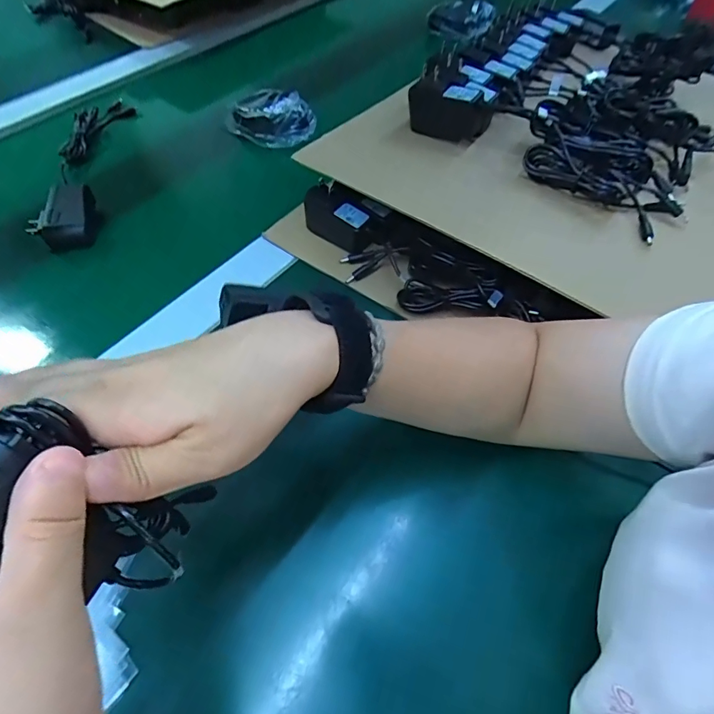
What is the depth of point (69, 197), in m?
0.545
